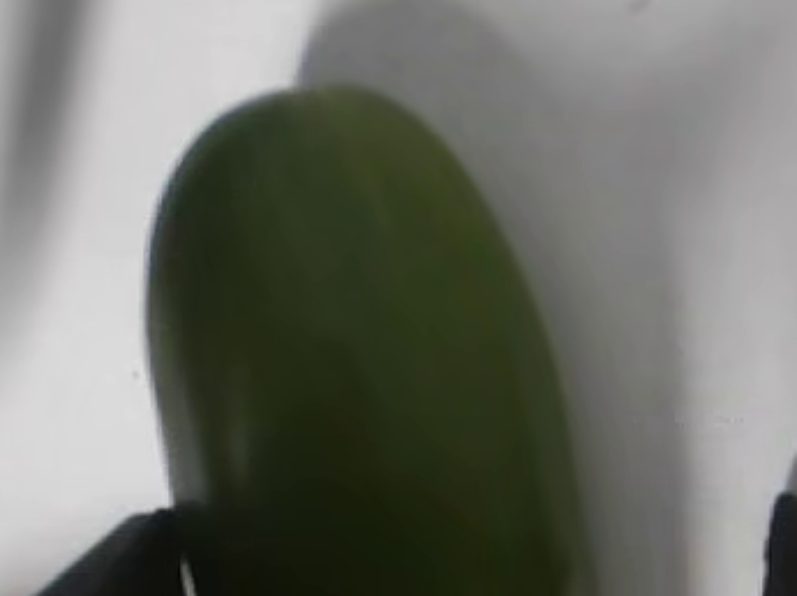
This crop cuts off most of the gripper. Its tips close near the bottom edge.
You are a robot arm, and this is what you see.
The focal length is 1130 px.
To center the cucumber seen at 354,380 on the tool axis, the gripper moves 10 mm to the left and 29 mm up.
The distance from the camera to the cucumber seen at 354,380 is 101 mm.
